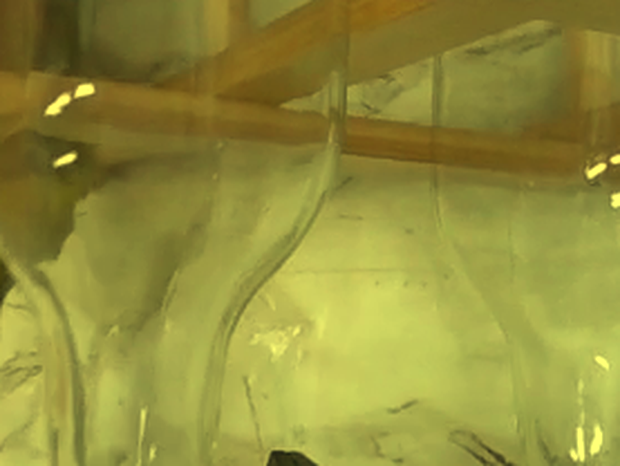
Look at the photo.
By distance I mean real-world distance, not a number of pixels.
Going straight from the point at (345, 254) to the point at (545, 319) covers 8.8 centimetres.
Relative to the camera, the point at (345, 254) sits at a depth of 29.7 centimetres.
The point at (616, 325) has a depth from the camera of 21.5 centimetres.
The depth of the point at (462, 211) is 22.9 centimetres.
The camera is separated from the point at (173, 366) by 15.8 centimetres.
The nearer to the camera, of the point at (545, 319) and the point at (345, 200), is the point at (545, 319).
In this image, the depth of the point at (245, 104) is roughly 15.7 centimetres.
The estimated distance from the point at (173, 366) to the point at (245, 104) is 4.3 centimetres.
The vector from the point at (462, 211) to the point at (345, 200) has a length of 7.4 centimetres.
